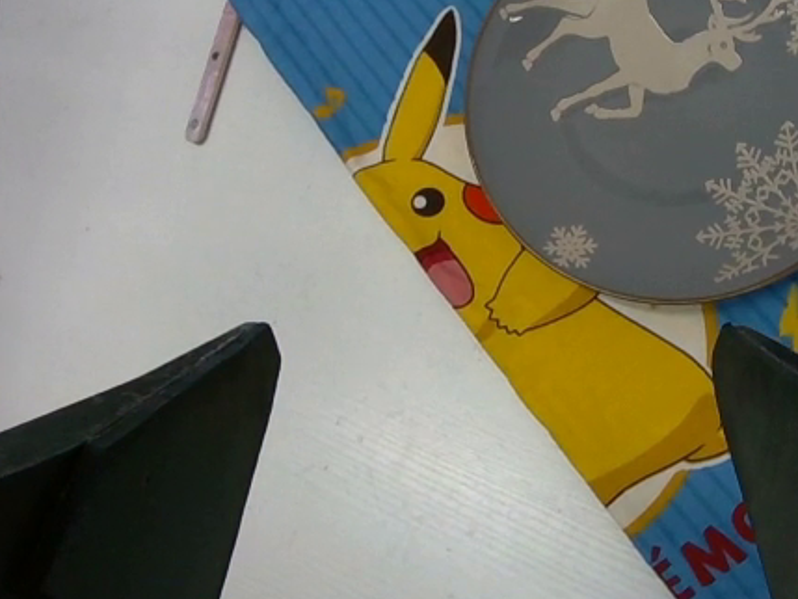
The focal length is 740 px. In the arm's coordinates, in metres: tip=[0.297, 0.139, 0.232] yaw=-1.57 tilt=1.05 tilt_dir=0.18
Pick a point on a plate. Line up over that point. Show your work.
Plate: at (689, 77)
Where the gripper would land: (636, 346)
Error right in the picture ≈ 0.033 m
Error up in the picture ≈ 0.134 m
Picture right, in the arm's axes = (cos(yaw), sin(yaw)) = (cos(-1.57), sin(-1.57)) = (0.001, -1.000)
Picture up, in the arm's axes = (-sin(yaw), cos(yaw)) = (1.000, 0.001)
Move = error right * picture right + error up * picture up = 0.033 * (0.001, -1.000) + 0.134 * (1.000, 0.001) = (0.134, -0.033) m
Target = tip + move = (0.297, 0.139) + (0.134, -0.033) = (0.431, 0.106) m
Length of the move = sqrt(0.134^2 + (-0.033)^2) = 0.138 m
Already lined up (within 0.02 m)? 0.138 >= 0.02, so no
